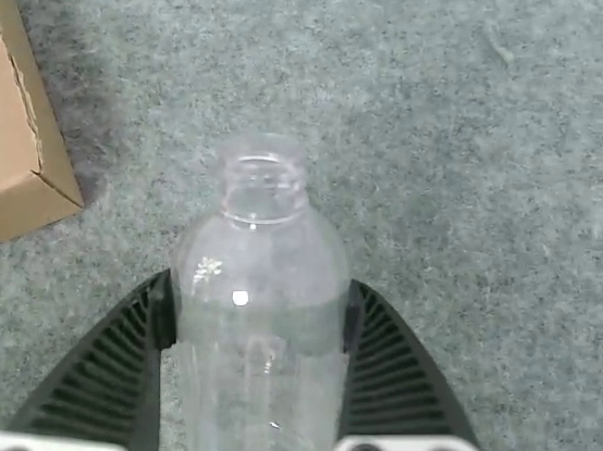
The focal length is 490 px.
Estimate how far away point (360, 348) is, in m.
0.107
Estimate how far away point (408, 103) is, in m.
0.262
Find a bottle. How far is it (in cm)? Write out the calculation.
Pixel: (260, 267)
Endpoints: (177, 303), (345, 303)
Size in pixels = 345 - 177 = 168 px
Physical size ≈ 4.6 cm
Depth = focal length * physical size / size in pixels = 490 * 4.6 / 168 = 13.4 cm
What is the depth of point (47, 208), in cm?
22.4
